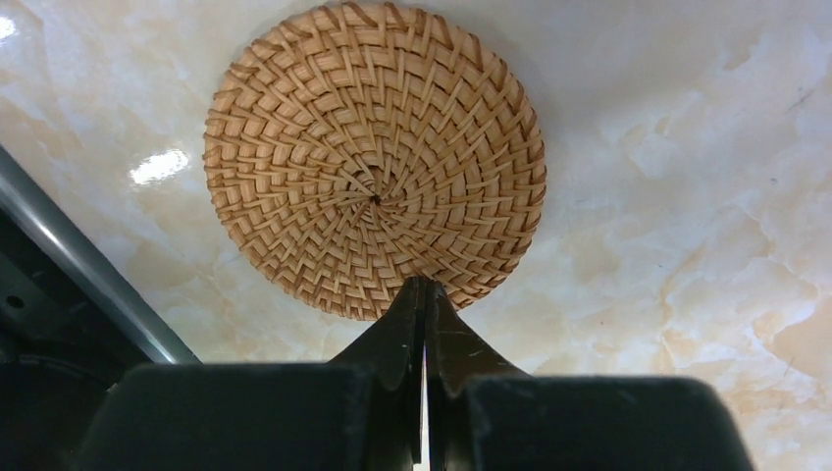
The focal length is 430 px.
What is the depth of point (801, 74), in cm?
11.5
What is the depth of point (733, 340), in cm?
16.5
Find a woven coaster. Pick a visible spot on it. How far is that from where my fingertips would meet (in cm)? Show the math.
Where the fingertips would meet: pixel (423, 290), depth ≈ 14.9 cm
Woven coaster: pixel (374, 157), depth ≈ 12.6 cm
Ahead = object depth - fingertip depth = 12.6 - 14.9 = -2.3 cm
Right of the fingertips ≈ -1.5 cm
Down from the fingertips ≈ -4.3 cm
Distance = √(ahead² + right² + down²) = √((-2.3)² + (-1.5)² + (-4.3)²) = 5.1 cm
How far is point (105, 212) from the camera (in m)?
0.149
